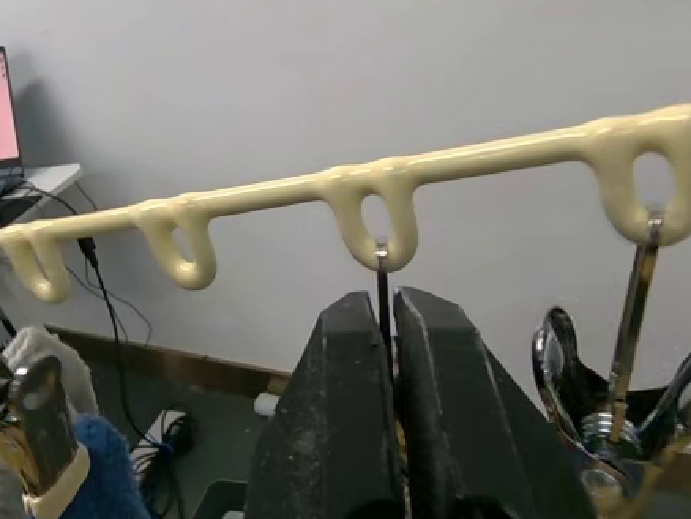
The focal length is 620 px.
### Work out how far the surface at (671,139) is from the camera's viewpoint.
The surface at (671,139) has a depth from the camera of 3.8in.

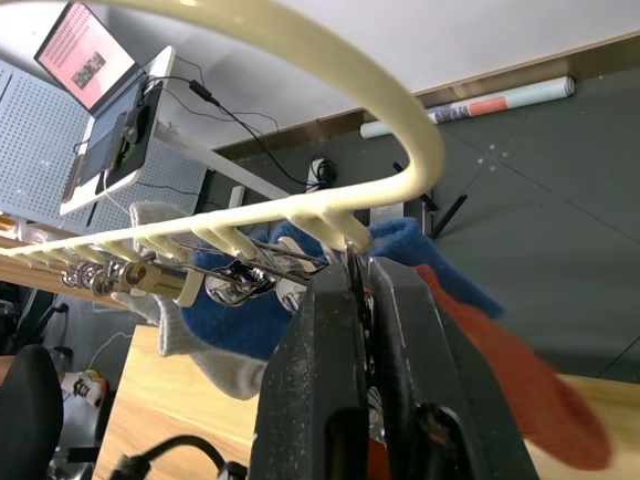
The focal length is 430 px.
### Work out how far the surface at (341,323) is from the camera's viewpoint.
The surface at (341,323) has a depth from the camera of 2.8in.

